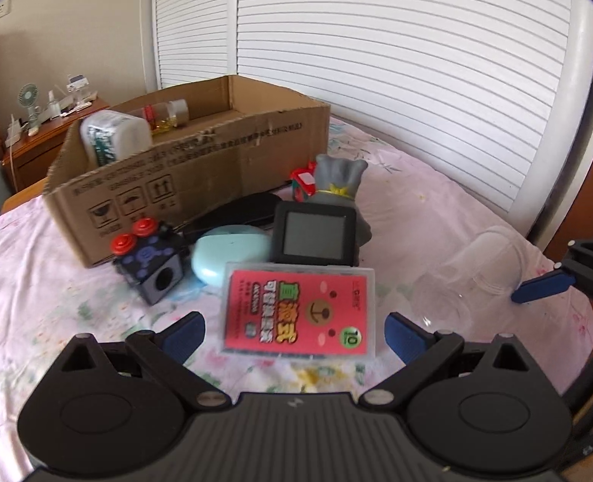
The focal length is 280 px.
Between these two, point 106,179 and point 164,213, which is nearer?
point 106,179

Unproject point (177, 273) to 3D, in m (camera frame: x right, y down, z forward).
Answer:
(-0.081, 0.022, 0.182)

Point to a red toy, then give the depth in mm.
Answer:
[302,180], 236 mm

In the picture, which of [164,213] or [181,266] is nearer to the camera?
[181,266]

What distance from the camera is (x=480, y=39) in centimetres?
27.7

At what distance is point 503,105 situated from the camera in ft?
1.020

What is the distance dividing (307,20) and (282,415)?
65.5 cm

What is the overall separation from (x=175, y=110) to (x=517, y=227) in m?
0.570

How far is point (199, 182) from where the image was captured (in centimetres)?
21.0

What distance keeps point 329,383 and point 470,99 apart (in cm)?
44.9

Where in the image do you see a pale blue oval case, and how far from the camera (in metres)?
[230, 251], 0.183 metres

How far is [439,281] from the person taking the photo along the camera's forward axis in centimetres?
14.8

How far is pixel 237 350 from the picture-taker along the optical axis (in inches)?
5.70

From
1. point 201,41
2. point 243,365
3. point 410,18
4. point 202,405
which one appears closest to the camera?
point 202,405

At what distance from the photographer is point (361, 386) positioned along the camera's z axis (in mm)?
140

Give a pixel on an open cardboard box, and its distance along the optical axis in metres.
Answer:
(207, 163), 0.205 metres

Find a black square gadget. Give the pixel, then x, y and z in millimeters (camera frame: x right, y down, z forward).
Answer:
(314, 236), at (11, -3, 178)

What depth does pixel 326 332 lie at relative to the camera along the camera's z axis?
14.8 cm

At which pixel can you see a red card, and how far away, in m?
(300, 310), 0.153 m

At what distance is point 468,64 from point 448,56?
0.118 ft

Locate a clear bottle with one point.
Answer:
(165, 113)

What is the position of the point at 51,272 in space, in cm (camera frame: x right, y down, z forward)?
(-21.8, 2.7, 18.1)

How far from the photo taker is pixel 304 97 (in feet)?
0.867
